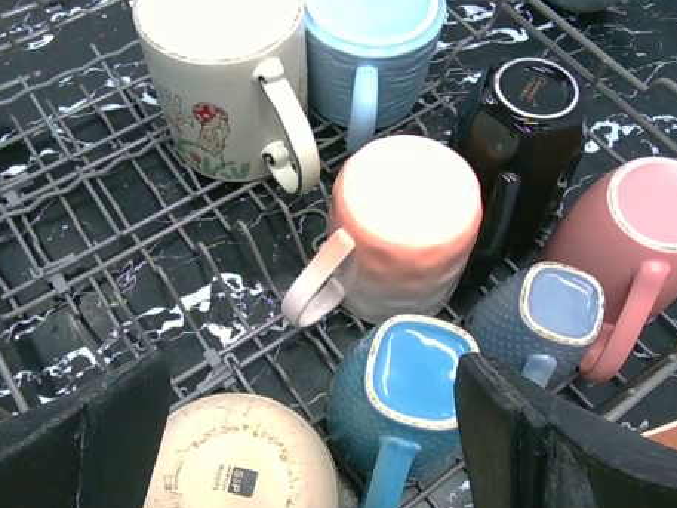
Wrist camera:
- To bring the pink mug at 642,231 toward the cup, should the gripper drag it leftward in the image?
= yes
- After giving the photo a quarter turn to the left, is the gripper above or below the pink mug at 642,231?
= below
- With x set to the light blue mug at 391,406's center column, would img[:, :x] contain the cup's center?
= yes
- Sweeping your gaze down the frame from its upper edge, which would you notice first, the cup or the light blue mug at 391,406?
= the cup
